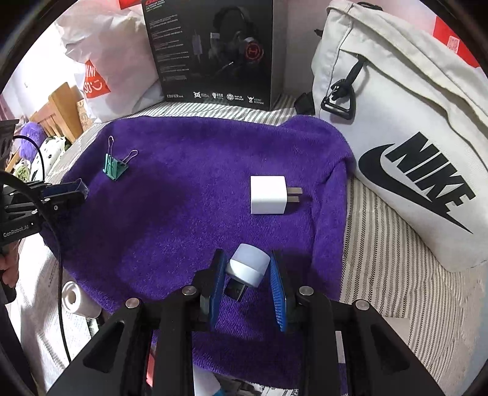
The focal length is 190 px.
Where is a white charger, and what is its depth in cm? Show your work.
Pixel: (270, 193)
Opposite edges: (276, 175), (276, 213)
Apparent span = 213 - 175 = 38 px
True span ~ 3.1 cm
Depth = focal length * true span / apparent span = 190 * 3.1 / 38 = 15.5 cm
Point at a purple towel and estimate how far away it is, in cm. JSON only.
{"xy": [143, 231], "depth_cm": 15.7}
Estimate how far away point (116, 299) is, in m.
0.121
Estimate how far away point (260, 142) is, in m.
0.188
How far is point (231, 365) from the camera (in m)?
0.097
